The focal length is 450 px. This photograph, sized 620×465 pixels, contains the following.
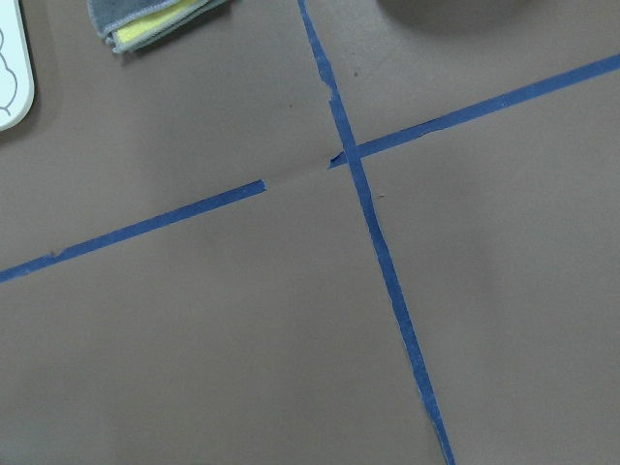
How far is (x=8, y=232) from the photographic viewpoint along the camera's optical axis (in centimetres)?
39.3

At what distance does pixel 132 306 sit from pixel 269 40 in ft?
0.80

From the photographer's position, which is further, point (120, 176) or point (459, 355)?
point (120, 176)

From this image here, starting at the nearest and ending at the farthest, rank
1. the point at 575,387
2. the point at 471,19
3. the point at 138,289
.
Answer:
1. the point at 575,387
2. the point at 471,19
3. the point at 138,289

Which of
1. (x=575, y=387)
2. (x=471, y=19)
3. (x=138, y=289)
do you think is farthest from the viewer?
(x=138, y=289)

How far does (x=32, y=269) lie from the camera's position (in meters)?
0.39

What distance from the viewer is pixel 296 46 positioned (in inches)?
13.83

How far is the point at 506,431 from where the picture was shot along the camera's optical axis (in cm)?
31.2

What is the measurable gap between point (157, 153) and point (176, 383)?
0.614 ft

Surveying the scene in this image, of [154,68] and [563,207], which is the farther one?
[154,68]

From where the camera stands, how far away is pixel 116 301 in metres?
0.37

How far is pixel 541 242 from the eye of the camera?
0.31m

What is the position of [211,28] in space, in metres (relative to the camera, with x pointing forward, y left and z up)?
(0.365, 0.081, 0.165)

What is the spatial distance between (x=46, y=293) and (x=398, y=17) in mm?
365

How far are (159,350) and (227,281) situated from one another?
0.08 m

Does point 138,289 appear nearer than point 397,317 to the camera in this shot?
No

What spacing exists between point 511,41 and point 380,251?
7.04 inches

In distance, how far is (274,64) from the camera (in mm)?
354

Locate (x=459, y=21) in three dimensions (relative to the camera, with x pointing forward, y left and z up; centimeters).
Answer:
(33.0, -10.9, 15.4)

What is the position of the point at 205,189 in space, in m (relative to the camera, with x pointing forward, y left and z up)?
(0.360, 0.085, 0.034)

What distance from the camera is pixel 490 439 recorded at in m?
0.31

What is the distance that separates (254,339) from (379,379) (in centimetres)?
9.9

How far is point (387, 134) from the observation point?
33.6 cm
